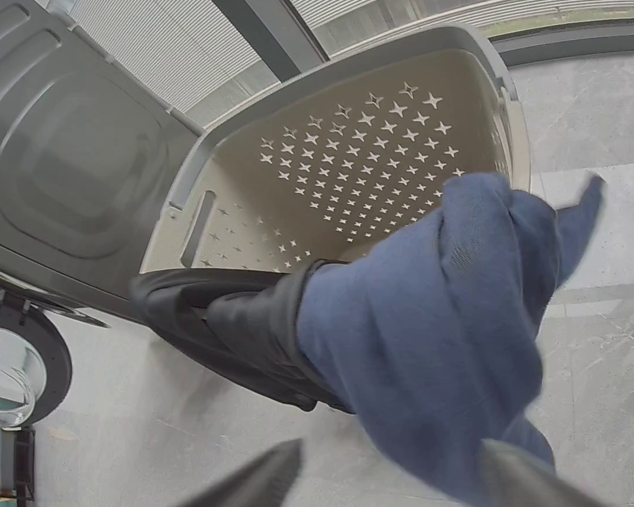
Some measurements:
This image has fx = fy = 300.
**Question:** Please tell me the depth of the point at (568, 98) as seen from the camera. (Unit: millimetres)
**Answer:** Roughly 475 millimetres.

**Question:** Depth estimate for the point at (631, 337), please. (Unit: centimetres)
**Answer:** Somewhere near 25.8 centimetres.

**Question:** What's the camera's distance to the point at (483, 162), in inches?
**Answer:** I'd say 12.1 inches.

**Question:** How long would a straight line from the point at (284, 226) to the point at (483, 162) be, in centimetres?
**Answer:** Straight line: 31.3 centimetres.

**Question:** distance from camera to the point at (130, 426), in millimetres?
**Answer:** It's about 873 millimetres away.

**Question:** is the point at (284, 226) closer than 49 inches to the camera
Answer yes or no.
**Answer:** yes

